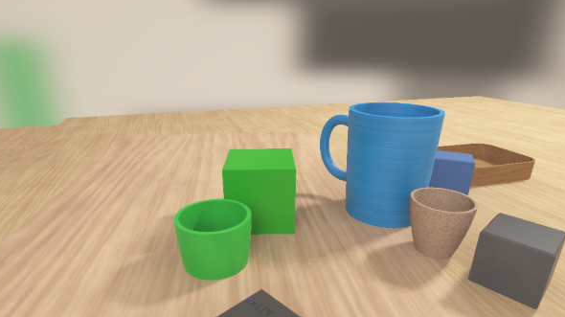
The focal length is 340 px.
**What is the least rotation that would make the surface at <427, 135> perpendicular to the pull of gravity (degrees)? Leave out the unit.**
88

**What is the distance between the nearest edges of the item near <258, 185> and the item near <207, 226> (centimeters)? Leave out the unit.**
1.0

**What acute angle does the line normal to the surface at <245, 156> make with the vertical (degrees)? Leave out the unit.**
0

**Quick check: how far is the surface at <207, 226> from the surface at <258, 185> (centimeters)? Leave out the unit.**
5.1

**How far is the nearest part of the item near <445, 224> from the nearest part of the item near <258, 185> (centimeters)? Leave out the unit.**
8.7

